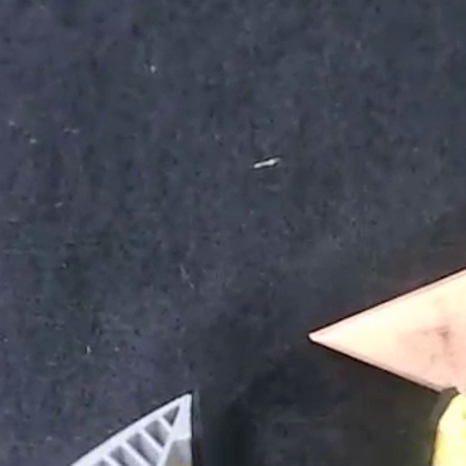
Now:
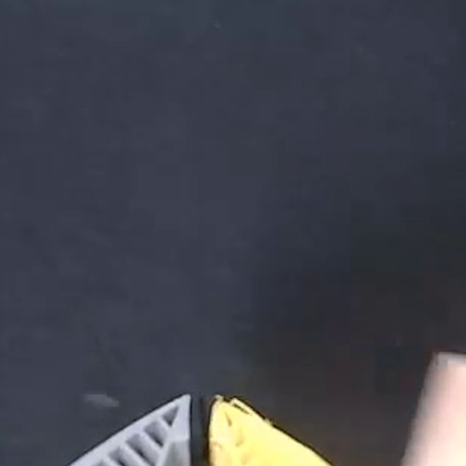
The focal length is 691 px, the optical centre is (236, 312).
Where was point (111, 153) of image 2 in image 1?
out of view
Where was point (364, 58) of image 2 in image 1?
out of view
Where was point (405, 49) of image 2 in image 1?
out of view
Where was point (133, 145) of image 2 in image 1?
out of view
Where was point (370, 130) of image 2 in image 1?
out of view
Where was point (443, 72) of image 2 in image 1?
out of view
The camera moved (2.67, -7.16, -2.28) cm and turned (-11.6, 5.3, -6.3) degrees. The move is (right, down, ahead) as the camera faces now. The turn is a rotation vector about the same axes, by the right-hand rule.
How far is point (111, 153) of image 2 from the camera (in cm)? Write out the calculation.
Match in image 1: out of view, so can't triangulate
Estimated depth ≈ 12.8 cm
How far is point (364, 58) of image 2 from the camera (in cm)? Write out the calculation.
Match in image 1: out of view, so can't triangulate
Estimated depth ≈ 12.6 cm
